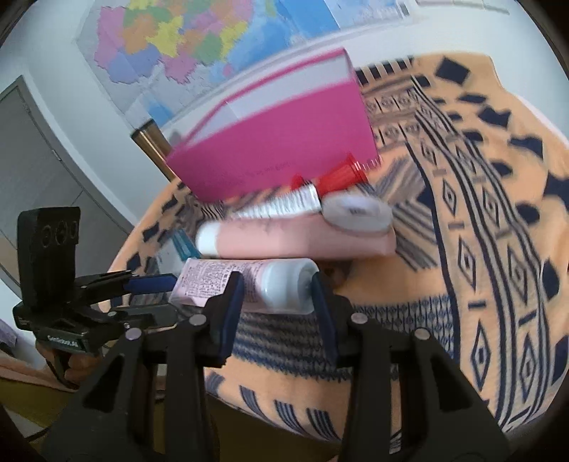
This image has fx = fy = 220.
- does the point at (x=329, y=236) sit further than 7 centimetres away from the lens
- yes
- does the point at (x=157, y=323) sit further than 24 centimetres away from the lens
- no
- does the point at (x=261, y=290) sit further than 7.2 centimetres away from the lens
- yes
- does the point at (x=302, y=388) sit further than 6.9 centimetres away from the lens
- yes
- does the point at (x=106, y=326) sit further than 22 centimetres away from the lens
- no
- does the point at (x=218, y=82) sit further than 94 centimetres away from the lens
- no
